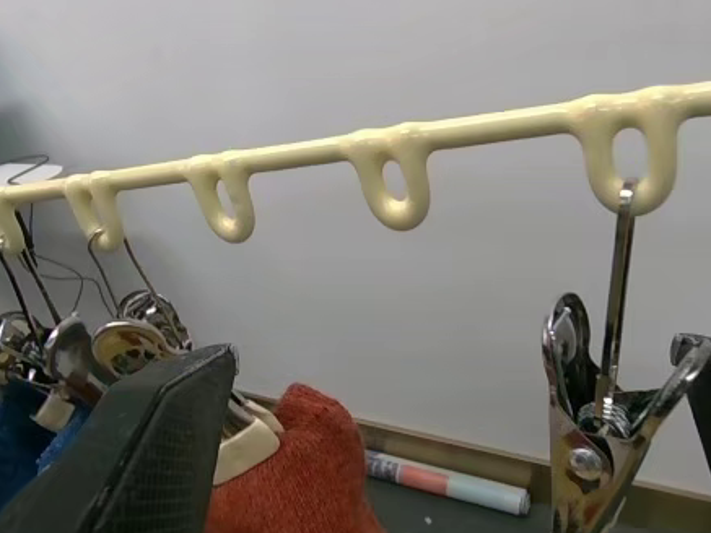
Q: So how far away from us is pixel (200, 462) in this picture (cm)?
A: 8.8 cm
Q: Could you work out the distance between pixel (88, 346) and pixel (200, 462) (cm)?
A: 9.2 cm
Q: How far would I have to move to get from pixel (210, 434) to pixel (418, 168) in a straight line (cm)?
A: 5.4 cm
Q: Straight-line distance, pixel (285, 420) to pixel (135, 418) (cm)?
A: 9.7 cm
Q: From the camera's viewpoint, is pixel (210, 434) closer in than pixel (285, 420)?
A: yes
